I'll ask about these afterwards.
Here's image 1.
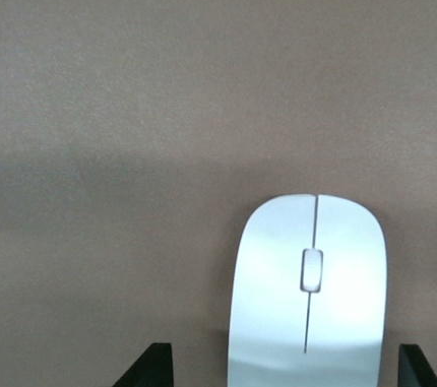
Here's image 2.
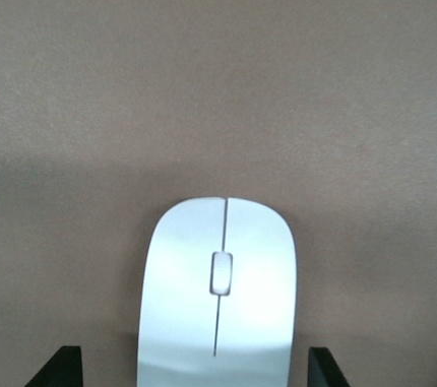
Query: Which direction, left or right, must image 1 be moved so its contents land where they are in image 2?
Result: Left
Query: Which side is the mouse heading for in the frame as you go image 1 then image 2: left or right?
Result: Left
